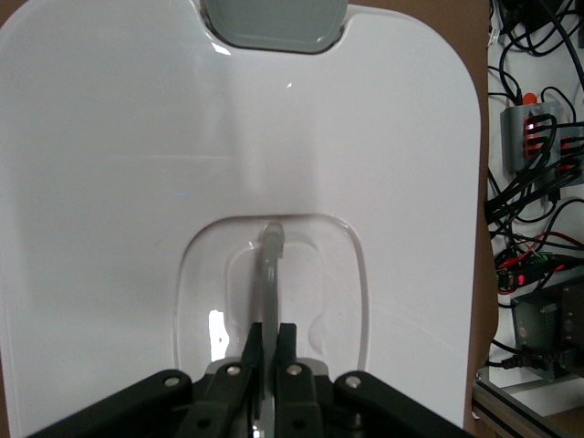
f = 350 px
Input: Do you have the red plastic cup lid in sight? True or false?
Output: false
Input: At which pixel can you see any lid, and how far away, in centimetres?
Output: <138, 163>, 15 cm
Input: Any idea how far the surface at <255, 151> is from the surface at <32, 33>?
Output: 9 cm
Input: The surface at <443, 339> is less than 30 cm from camera, true? True or false?
Output: true
